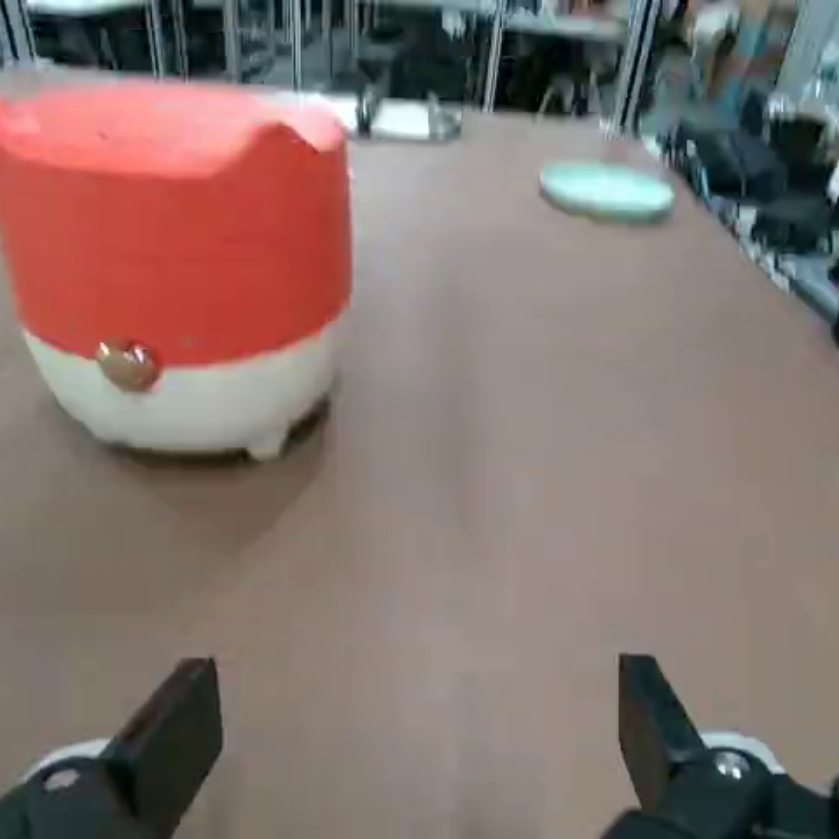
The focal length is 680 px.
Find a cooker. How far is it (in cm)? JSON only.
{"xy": [165, 264], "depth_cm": 30.2}
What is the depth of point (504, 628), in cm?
32.1
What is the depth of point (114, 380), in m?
0.33
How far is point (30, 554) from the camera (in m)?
0.33
